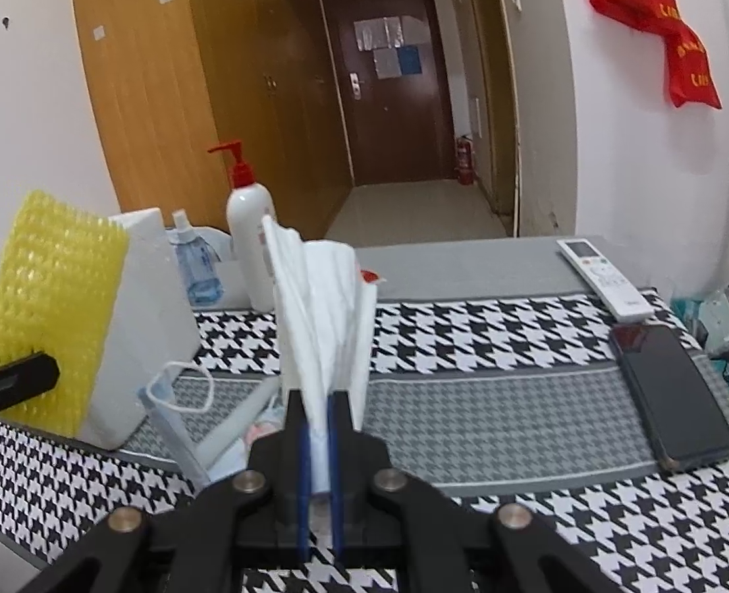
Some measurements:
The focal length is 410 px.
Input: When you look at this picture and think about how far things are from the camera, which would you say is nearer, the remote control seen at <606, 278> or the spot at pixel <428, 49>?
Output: remote control seen at <606, 278>
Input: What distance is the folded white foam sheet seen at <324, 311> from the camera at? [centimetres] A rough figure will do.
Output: 14
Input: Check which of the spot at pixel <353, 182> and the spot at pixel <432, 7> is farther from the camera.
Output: spot at pixel <353, 182>
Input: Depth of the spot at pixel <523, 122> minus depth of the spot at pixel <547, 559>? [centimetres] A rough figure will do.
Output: 165
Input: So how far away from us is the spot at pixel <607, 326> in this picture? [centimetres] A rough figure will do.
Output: 36
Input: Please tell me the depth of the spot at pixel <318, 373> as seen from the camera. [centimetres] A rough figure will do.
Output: 11
